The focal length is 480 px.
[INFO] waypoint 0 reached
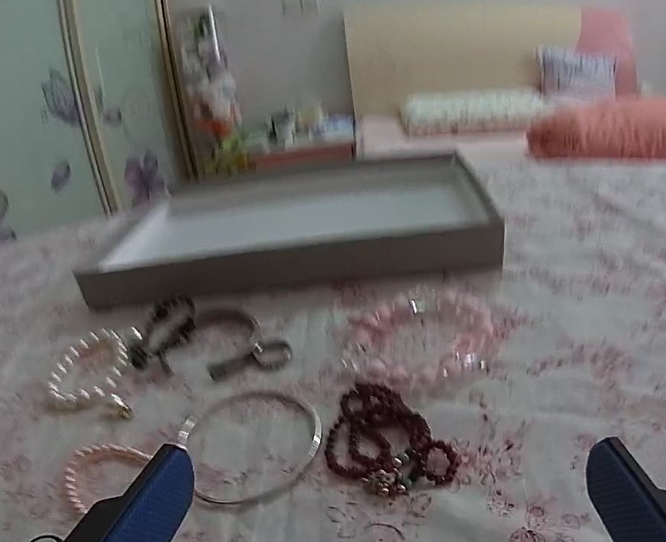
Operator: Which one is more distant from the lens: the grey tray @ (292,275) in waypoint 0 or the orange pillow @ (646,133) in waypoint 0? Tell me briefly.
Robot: The orange pillow is more distant.
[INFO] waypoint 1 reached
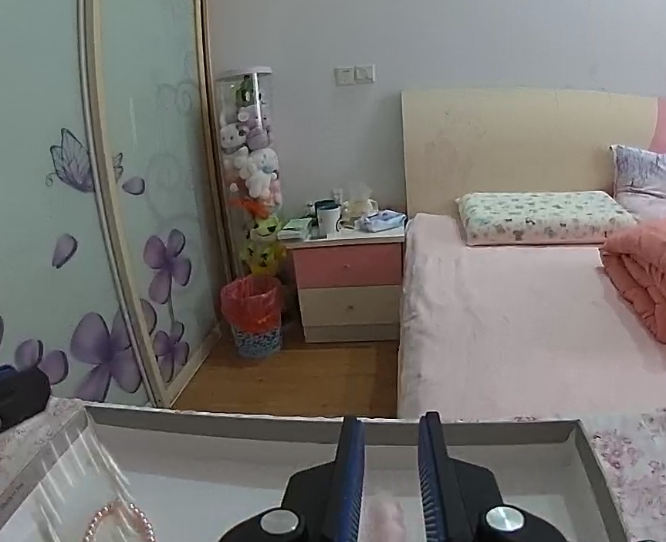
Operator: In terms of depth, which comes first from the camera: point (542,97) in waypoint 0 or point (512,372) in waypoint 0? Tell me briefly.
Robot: That would be point (512,372) in waypoint 0.
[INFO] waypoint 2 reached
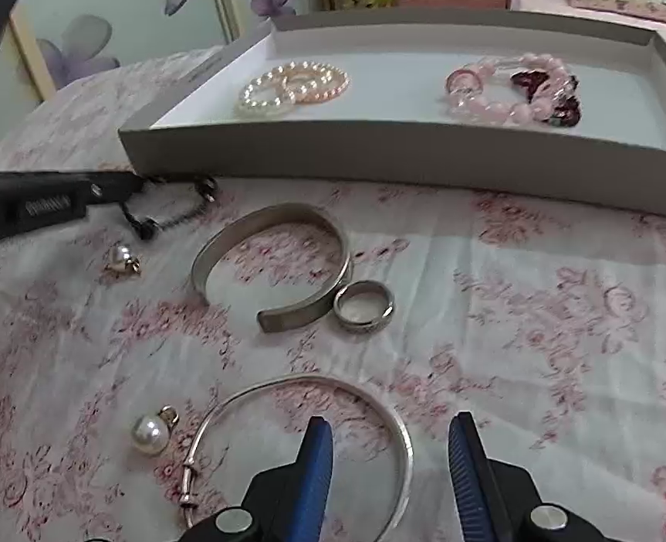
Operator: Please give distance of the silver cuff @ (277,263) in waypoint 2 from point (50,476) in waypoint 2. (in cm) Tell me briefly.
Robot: The distance is about 12.5 centimeters.
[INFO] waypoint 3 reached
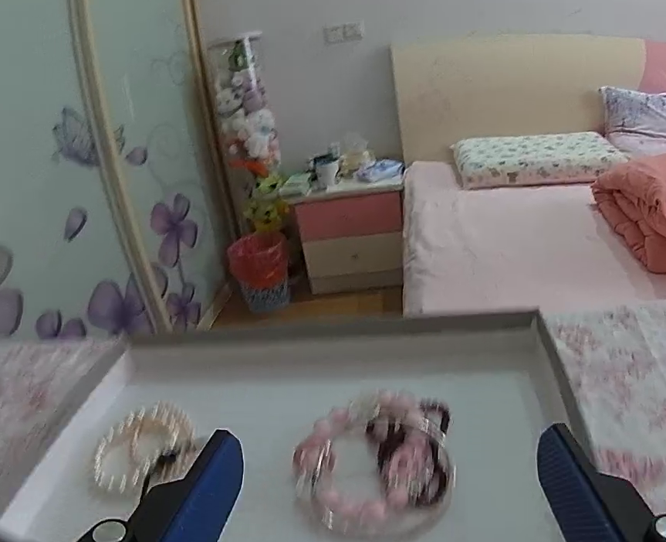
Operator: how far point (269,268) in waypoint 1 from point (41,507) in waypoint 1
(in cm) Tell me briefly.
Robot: Close to 184.5 centimeters.
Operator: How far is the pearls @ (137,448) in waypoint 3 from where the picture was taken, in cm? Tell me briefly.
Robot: That's 28.0 centimeters.
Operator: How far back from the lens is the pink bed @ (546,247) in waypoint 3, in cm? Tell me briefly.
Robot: Depth: 114.6 centimeters.
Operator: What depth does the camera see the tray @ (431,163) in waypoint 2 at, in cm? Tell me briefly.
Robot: 20.1 centimeters, roughly.
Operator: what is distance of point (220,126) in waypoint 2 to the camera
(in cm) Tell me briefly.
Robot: 22.7 centimeters, roughly.
